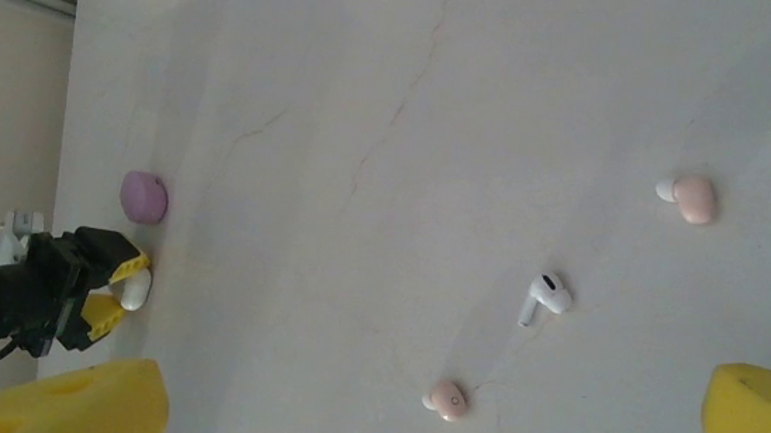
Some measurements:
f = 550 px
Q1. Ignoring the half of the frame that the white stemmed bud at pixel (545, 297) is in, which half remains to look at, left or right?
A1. Left.

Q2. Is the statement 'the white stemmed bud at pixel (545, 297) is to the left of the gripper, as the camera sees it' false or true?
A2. False.

